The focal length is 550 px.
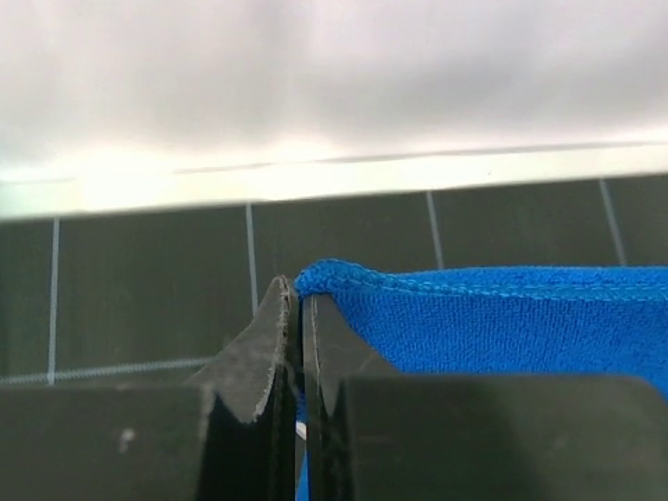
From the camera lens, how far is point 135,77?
0.223 metres

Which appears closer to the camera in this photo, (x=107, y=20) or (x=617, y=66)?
(x=107, y=20)

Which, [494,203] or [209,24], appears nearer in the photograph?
[209,24]

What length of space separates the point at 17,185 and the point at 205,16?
0.169 m

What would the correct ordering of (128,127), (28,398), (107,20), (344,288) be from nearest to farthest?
(28,398) < (344,288) < (107,20) < (128,127)

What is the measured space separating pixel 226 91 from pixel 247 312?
0.115 meters

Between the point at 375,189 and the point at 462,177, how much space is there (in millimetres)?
53

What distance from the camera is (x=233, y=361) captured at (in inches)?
3.63

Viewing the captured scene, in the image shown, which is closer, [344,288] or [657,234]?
[344,288]

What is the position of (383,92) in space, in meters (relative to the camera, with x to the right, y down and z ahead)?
(0.023, -0.075, 0.258)

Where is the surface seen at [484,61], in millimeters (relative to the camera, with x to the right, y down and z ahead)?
(68, -85, 244)

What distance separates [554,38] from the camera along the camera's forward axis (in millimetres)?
234

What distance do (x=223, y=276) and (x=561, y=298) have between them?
172mm

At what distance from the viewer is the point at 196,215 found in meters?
0.301

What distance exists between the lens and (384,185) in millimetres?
317

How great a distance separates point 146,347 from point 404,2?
8.01 inches

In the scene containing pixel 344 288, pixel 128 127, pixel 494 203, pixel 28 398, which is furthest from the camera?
pixel 494 203

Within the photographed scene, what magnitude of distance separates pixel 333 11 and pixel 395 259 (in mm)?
146

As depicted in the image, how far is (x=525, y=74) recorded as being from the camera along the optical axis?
259mm

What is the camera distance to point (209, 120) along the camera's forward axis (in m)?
0.264

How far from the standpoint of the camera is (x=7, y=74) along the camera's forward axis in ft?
0.686

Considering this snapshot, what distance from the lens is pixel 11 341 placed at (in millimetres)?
272

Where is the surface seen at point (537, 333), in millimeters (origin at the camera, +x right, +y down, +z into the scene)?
(72, 29, 196)
